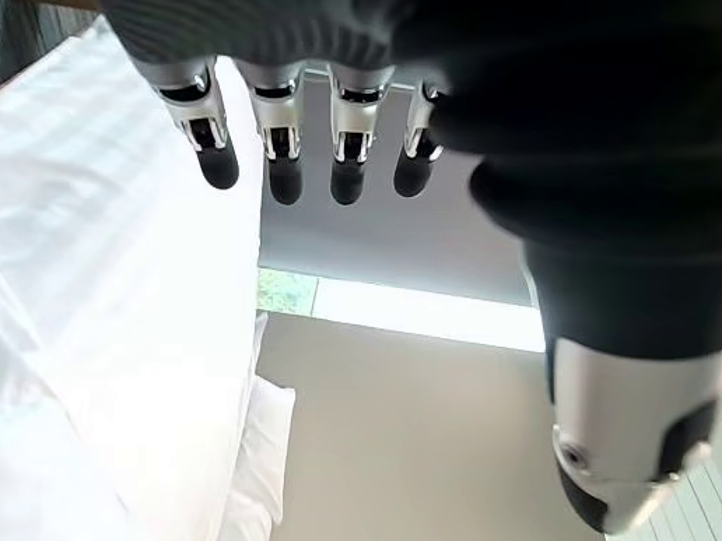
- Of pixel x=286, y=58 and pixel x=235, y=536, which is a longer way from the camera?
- pixel x=235, y=536
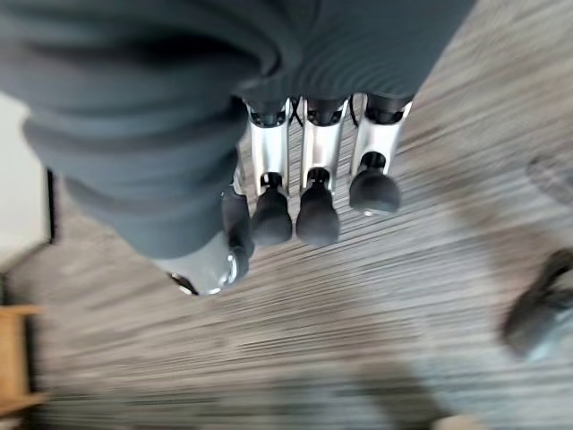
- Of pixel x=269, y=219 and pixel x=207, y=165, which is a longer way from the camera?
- pixel x=269, y=219
